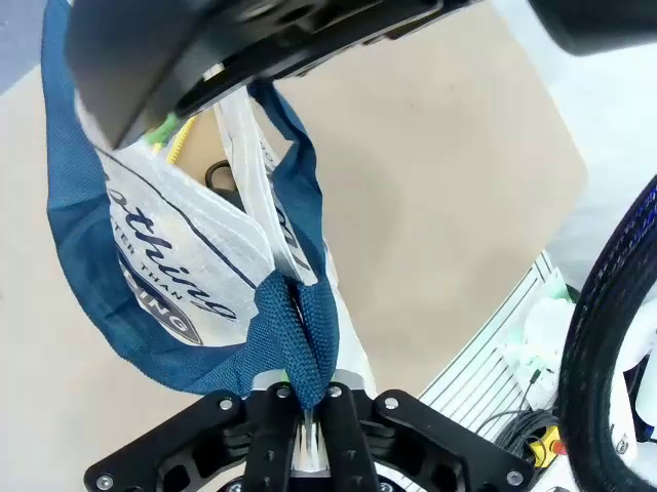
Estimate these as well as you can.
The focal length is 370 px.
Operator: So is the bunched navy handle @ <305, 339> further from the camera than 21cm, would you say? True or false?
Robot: false
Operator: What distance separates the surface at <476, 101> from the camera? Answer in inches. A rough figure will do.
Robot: 17in
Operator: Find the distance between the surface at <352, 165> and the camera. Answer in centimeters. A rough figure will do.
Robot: 40cm
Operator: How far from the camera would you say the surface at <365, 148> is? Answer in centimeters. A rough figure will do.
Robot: 40cm
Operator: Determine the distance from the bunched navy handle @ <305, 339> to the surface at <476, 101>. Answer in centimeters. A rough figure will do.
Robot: 45cm
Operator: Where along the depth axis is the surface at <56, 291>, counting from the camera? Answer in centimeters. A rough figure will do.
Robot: 32cm
